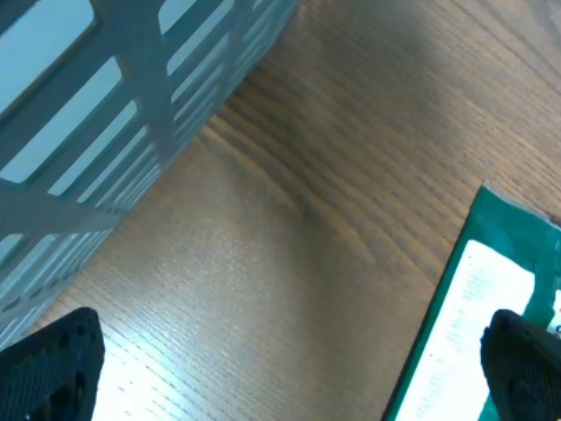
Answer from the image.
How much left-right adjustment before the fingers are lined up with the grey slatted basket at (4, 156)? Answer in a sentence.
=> Lining my fingers up with the grey slatted basket at (4, 156) takes a sideways move of 3.9 centimetres left.
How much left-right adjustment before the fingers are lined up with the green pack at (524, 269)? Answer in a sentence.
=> Lining my fingers up with the green pack at (524, 269) takes a sideways move of 16.1 centimetres right.
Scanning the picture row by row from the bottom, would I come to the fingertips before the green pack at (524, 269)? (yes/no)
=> Yes.
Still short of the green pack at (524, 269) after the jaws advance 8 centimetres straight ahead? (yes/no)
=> Yes.
